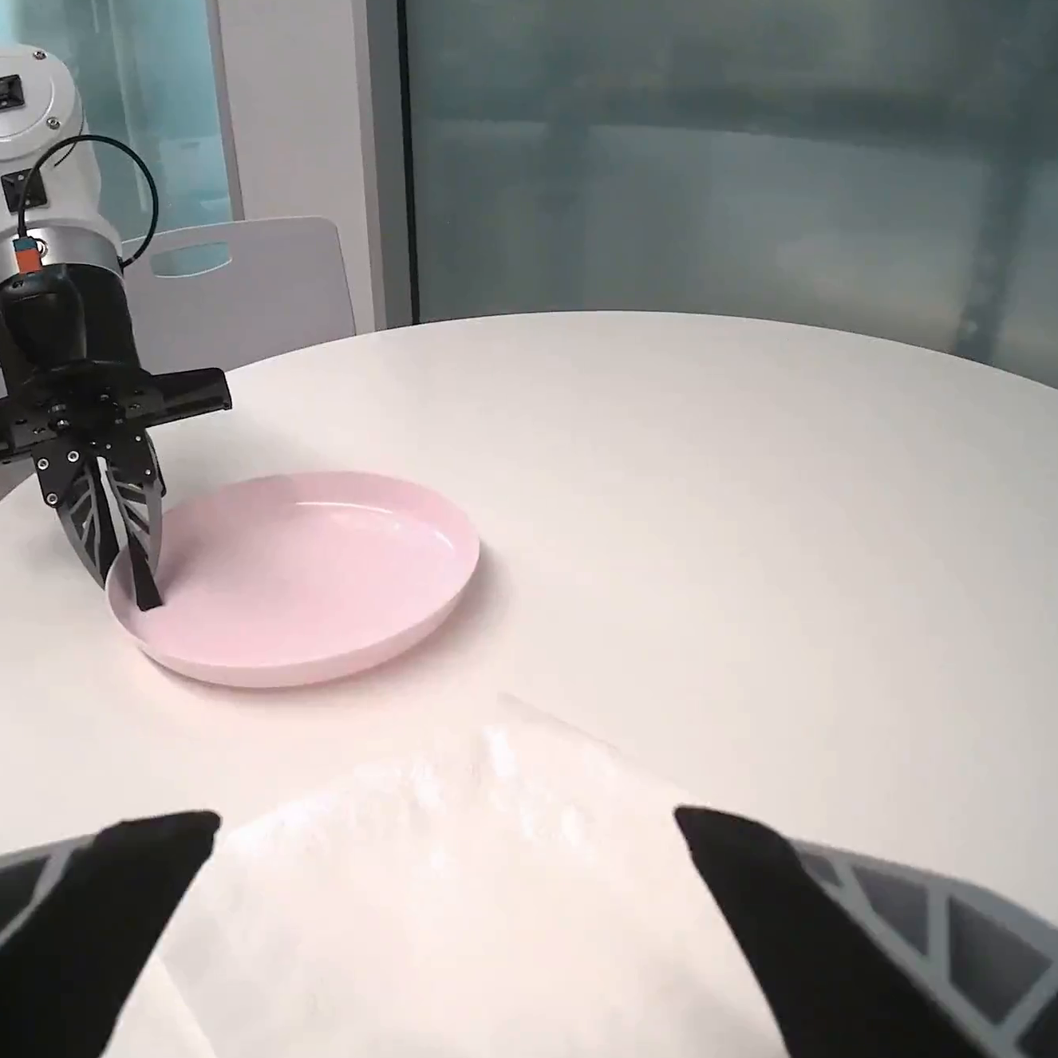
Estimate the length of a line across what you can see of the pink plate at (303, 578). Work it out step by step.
Actual size ≈ 18.8 cm
Opposite edges: (111, 602), (478, 556)
Apparent size = sqrt((478 - 111)^2 + (602 - 556)^2) = 370 px
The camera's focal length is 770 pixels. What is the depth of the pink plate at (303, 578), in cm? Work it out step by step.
Distance from the camera = focal length * actual size / apparent size = 770 * 18.8 / 370 = 39.1 cm
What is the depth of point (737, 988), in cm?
21.8
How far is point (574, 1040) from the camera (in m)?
0.207
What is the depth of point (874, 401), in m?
0.597
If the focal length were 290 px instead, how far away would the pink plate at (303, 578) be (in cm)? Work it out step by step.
Distance from the camera = focal length * actual size / apparent size = 290 * 18.8 / 370 = 14.7 cm
